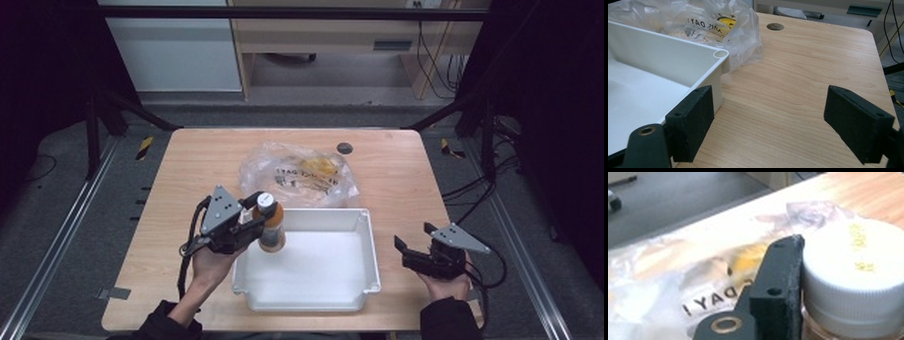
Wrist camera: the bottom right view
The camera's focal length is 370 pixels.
the spot at [756, 228] camera depth: 0.395m
measured depth of the spot at [857, 204]: 0.559m
the spot at [842, 332] depth value: 0.079m
the spot at [688, 302] observed depth: 0.378m
the spot at [657, 174]/the spot at [898, 189] closer to camera: the spot at [898, 189]
